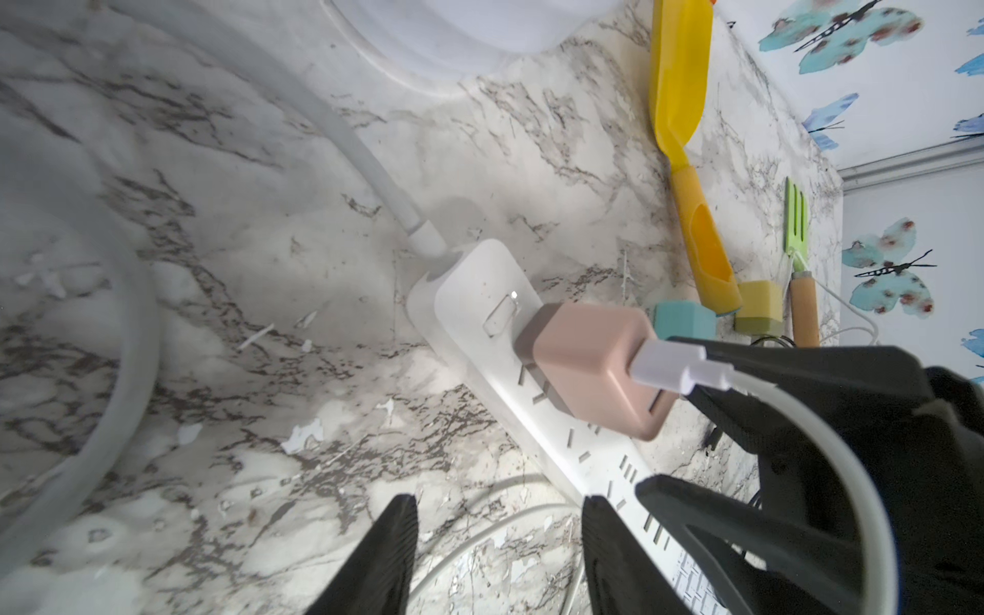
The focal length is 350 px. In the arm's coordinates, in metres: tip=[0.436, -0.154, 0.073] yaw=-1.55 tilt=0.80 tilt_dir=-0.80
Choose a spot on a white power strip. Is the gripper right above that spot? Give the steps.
White power strip: at (479, 299)
Where the gripper would land: (412, 450)
Offset right in the image ≈ 0.013 m
Offset up in the image ≈ 0.057 m
Image right, in the arm's axes = (cos(yaw), sin(yaw)) = (cos(-1.55), sin(-1.55)) = (0.021, -1.000)
Image up, in the arm's axes = (-sin(yaw), cos(yaw)) = (1.000, 0.021)
Move = offset right × image right + offset up × image up = 0.013 × (0.021, -1.000) + 0.057 × (1.000, 0.021) = (0.057, -0.012) m
Goal = tip + move = (0.436, -0.154) + (0.057, -0.012) = (0.493, -0.166) m
Distance to move = √(0.057² + (-0.012)²) = 0.058 m
Lined up (within 0.02 m)? 0.058 ≥ 0.02, so no
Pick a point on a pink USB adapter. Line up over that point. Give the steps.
Pink USB adapter: at (591, 362)
Where the gripper would land: (412, 450)
Offset right in the image ≈ 0.031 m
Offset up in the image ≈ 0.036 m
Image right, in the arm's axes = (cos(yaw), sin(yaw)) = (cos(-1.55), sin(-1.55)) = (0.021, -1.000)
Image up, in the arm's axes = (-sin(yaw), cos(yaw)) = (1.000, 0.021)
Move = offset right × image right + offset up × image up = 0.031 × (0.021, -1.000) + 0.036 × (1.000, 0.021) = (0.037, -0.030) m
Goal = tip + move = (0.436, -0.154) + (0.037, -0.030) = (0.473, -0.184) m
Distance to move = √(0.037² + (-0.030)²) = 0.048 m
Already lined up (within 0.02 m)? 0.048 ≥ 0.02, so no
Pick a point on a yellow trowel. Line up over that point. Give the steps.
Yellow trowel: at (687, 80)
Where the gripper would land: (412, 450)
Offset right in the image ≈ 0.183 m
Offset up in the image ≈ 0.203 m
Image right, in the arm's axes = (cos(yaw), sin(yaw)) = (cos(-1.55), sin(-1.55)) = (0.021, -1.000)
Image up, in the arm's axes = (-sin(yaw), cos(yaw)) = (1.000, 0.021)
Move = offset right × image right + offset up × image up = 0.183 × (0.021, -1.000) + 0.203 × (1.000, 0.021) = (0.207, -0.179) m
Goal = tip + move = (0.436, -0.154) + (0.207, -0.179) = (0.643, -0.333) m
Distance to move = √(0.207² + (-0.179)²) = 0.274 m
Already lined up (within 0.02 m)? 0.274 ≥ 0.02, so no
